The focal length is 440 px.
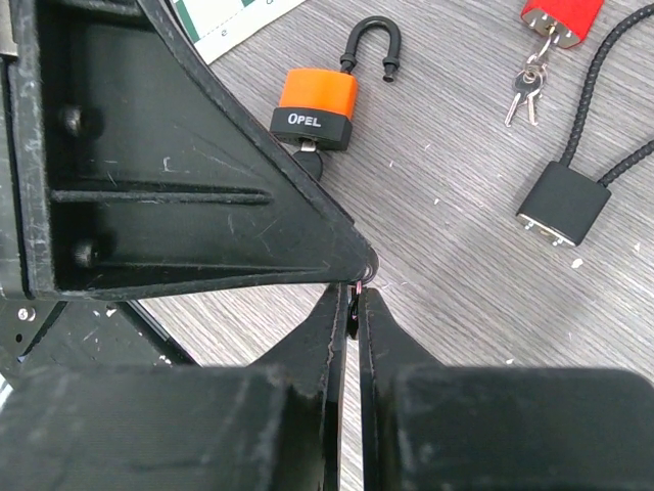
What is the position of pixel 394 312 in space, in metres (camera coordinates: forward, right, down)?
(0.251, 0.039, 0.038)

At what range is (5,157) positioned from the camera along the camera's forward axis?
0.094 metres

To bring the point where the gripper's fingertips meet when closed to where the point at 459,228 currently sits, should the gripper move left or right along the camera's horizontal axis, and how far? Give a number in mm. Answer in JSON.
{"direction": "right", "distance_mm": 65}

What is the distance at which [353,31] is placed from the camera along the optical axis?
0.867ft

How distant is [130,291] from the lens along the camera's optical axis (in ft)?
0.357

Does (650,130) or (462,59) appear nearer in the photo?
(650,130)

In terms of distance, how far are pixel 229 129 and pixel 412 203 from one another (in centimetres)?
15.7

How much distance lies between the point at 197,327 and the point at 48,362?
0.124m

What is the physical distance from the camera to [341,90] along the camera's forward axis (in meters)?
0.253

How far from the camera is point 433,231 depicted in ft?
0.809

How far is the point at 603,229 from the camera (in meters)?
0.216

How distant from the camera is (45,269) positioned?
0.101 m

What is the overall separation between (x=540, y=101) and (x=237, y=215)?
0.632ft

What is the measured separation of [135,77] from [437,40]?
201 millimetres

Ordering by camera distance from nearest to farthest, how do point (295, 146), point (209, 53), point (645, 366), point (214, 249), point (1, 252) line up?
point (1, 252) → point (214, 249) → point (645, 366) → point (295, 146) → point (209, 53)

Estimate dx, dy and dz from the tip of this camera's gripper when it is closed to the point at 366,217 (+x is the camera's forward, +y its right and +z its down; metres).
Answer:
(0.112, 0.015, -0.034)

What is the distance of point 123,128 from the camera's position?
10.9 cm

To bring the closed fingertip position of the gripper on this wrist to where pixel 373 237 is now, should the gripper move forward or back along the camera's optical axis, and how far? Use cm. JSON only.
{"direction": "forward", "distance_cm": 10.9}

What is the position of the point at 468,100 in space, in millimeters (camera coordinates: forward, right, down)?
(245, 81, -82)

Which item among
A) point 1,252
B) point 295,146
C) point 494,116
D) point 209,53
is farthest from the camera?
point 209,53

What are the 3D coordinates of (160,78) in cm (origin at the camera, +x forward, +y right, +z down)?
(10.7, -3.9, -3.9)

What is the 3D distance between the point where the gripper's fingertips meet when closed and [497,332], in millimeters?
120

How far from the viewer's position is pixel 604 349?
212mm

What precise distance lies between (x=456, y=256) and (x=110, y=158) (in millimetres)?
182

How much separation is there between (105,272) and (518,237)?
0.197m

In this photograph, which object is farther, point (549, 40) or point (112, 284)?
point (549, 40)

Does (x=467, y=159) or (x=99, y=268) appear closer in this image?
(x=99, y=268)
